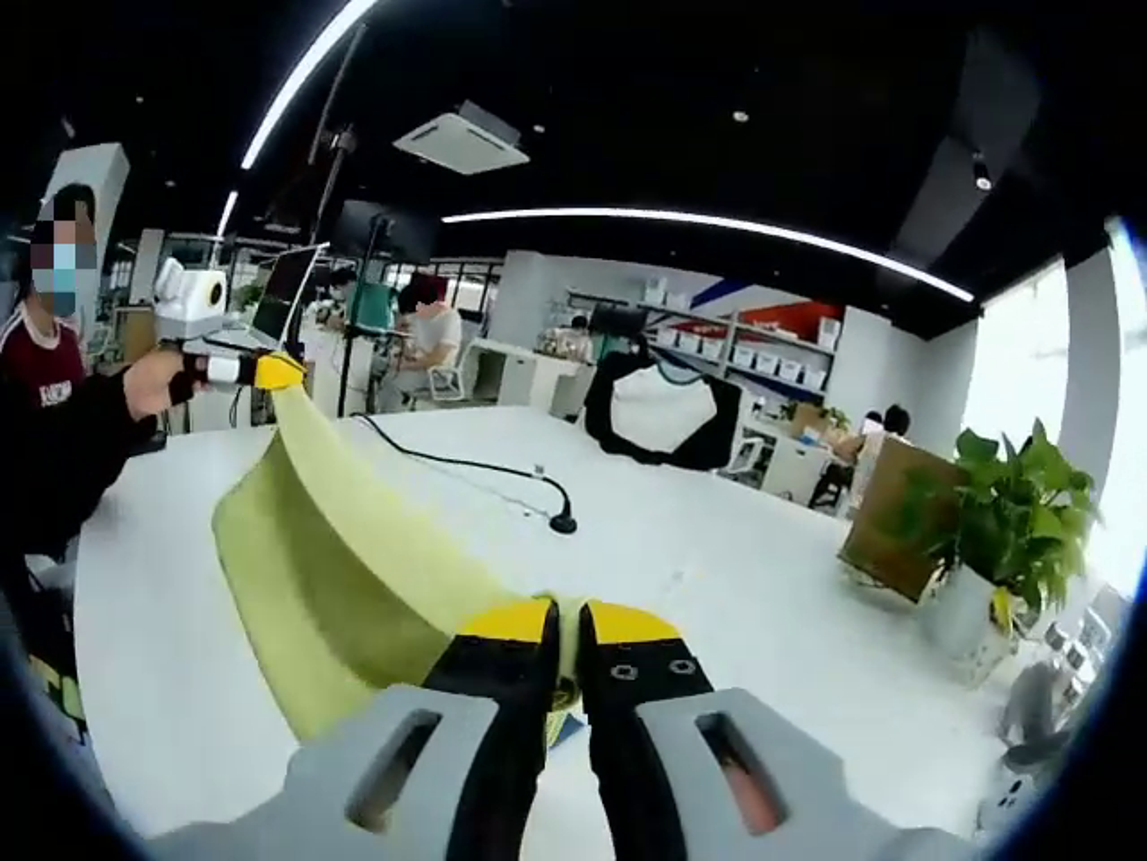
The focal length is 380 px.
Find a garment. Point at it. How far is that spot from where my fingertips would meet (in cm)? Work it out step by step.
Where the fingertips would meet: at (600, 583), depth ~ 12.8 cm
Garment: at (707, 429), depth ~ 101.9 cm
Forward = object depth - fingertip depth = 101.9 - 12.8 = 89.1 cm
Right of the fingertips ~ 37.6 cm
Down from the fingertips ~ -5.5 cm
Distance = sqrt(forward**2 + right**2 + down**2) = sqrt(89.1**2 + 37.6**2 + (-5.5)**2) = 96.9 cm
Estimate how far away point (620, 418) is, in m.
1.120
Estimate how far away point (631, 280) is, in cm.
549.4
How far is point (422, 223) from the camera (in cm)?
192.1
